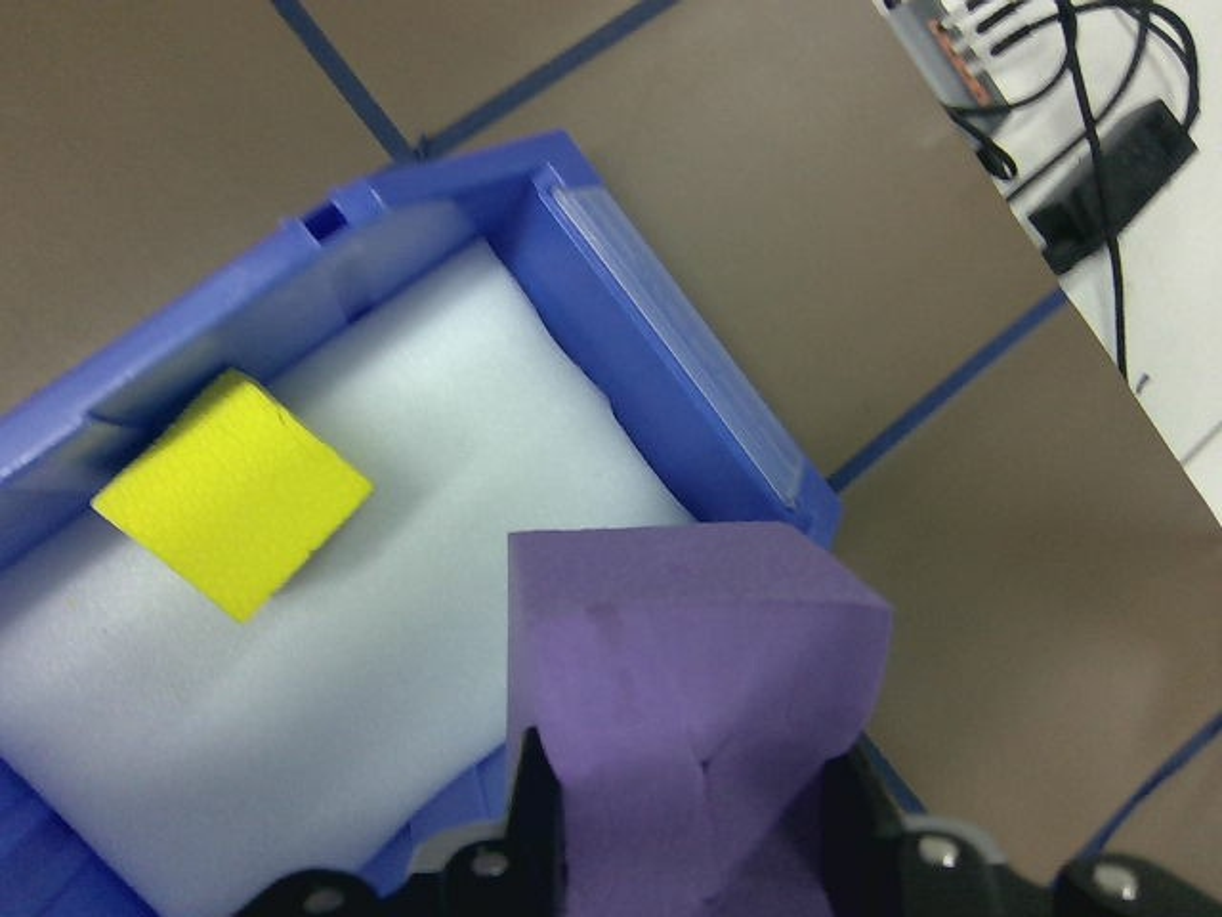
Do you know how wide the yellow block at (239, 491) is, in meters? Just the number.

0.058

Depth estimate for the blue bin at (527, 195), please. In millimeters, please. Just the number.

323

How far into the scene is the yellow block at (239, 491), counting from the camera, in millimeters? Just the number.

277

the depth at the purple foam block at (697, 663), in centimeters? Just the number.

13.1

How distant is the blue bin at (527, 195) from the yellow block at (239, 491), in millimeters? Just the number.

144

